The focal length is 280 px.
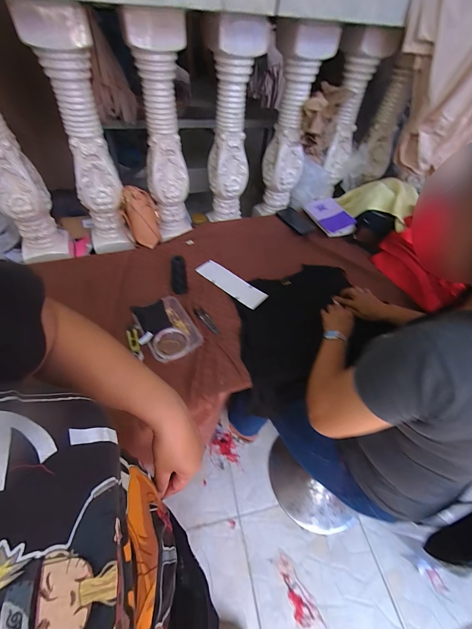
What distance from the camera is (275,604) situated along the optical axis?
876 mm

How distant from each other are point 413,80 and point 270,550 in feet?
4.888

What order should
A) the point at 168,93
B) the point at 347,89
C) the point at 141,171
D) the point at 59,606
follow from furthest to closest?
the point at 141,171 > the point at 347,89 > the point at 168,93 > the point at 59,606

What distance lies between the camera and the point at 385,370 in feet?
1.379

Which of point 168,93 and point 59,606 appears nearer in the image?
point 59,606

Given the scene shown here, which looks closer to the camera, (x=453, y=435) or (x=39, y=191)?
(x=453, y=435)

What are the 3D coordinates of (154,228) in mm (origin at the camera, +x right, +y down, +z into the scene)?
(-255, -269, 886)

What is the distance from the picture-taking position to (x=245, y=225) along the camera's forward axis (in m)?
0.995

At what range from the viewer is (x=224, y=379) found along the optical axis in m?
0.647

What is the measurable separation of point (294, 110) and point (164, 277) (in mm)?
646

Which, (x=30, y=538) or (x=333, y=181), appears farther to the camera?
(x=333, y=181)

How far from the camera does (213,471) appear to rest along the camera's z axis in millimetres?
1097

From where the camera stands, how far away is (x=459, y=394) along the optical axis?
0.362m

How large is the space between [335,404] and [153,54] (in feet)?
2.625

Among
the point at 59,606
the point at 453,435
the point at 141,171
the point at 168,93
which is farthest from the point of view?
the point at 141,171

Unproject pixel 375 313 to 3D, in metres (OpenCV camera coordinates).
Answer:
(0.380, -0.004, 0.766)

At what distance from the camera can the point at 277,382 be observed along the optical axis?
0.689 meters

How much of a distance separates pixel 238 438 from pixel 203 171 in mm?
1120

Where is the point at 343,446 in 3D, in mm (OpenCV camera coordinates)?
(231, 284, 605)

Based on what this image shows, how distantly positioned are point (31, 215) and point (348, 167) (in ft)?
3.349

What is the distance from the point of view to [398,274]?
0.873m

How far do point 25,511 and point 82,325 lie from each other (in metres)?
0.206

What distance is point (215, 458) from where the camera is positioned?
112.2 centimetres
